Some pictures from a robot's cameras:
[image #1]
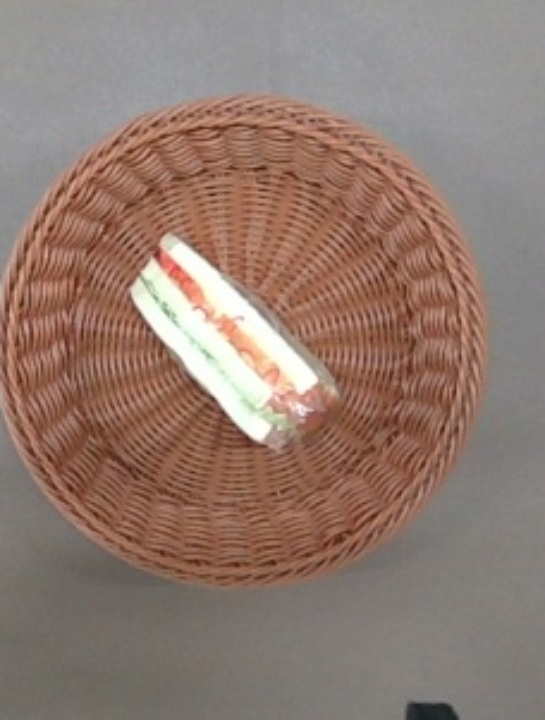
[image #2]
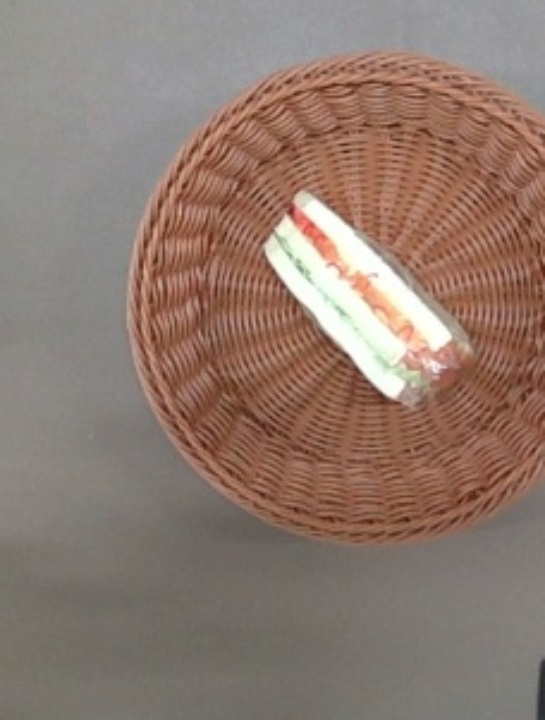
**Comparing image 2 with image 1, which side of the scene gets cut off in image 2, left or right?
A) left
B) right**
B

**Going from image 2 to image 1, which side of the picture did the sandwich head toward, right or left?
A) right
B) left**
B

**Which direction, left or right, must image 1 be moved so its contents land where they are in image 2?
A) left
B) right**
B

